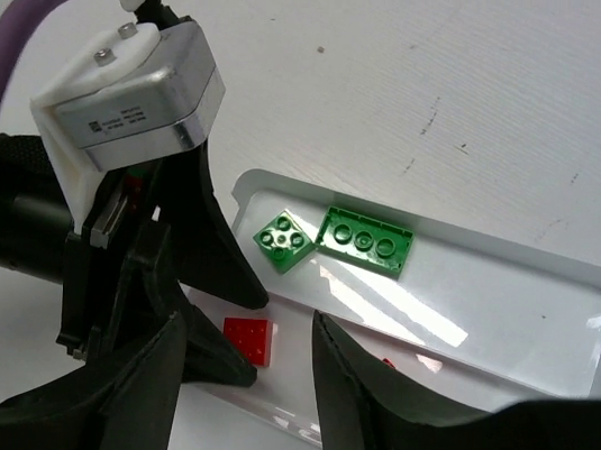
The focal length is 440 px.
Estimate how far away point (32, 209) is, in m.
0.178
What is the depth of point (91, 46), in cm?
13.4
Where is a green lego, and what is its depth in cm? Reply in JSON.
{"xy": [376, 246], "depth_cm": 30.7}
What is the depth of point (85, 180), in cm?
15.3
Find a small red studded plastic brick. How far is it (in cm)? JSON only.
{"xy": [249, 334], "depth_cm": 30.8}
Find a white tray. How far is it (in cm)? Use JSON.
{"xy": [497, 323], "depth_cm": 28.9}
